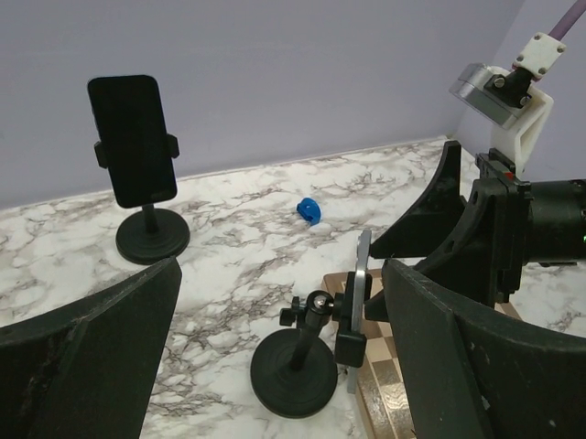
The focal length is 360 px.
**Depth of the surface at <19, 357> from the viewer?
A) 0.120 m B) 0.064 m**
B) 0.064 m

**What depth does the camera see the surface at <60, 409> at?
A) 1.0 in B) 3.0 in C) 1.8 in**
B) 3.0 in

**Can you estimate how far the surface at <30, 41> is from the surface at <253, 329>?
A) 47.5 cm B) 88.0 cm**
A) 47.5 cm

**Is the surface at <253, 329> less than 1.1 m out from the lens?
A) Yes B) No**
A) Yes

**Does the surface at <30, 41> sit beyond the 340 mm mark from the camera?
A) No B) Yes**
B) Yes

